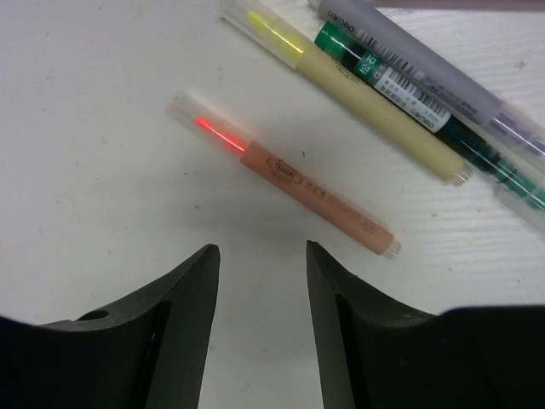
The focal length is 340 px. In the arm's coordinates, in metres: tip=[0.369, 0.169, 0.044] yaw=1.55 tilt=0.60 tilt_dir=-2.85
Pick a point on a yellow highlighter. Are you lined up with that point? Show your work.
Yellow highlighter: at (250, 16)
Spot straight below the gripper: (272, 233)
Offset right in the image ≈ -0.004 m
Offset up in the image ≈ 0.095 m
Image right, in the arm's axes = (cos(yaw), sin(yaw)) = (cos(1.55), sin(1.55)) = (0.021, 1.000)
Image up, in the arm's axes = (-sin(yaw), cos(yaw)) = (-1.000, 0.021)
Move = offset right × image right + offset up × image up = -0.004 × (0.021, 1.000) + 0.095 × (-1.000, 0.021) = (-0.095, -0.002) m
New position = tip + move = (0.369, 0.169) + (-0.095, -0.002) = (0.274, 0.167) m
Distance to move = √((-0.095)² + (-0.002)²) = 0.095 m
Lined up (within 0.02 m)? 0.095 ≥ 0.02, so no
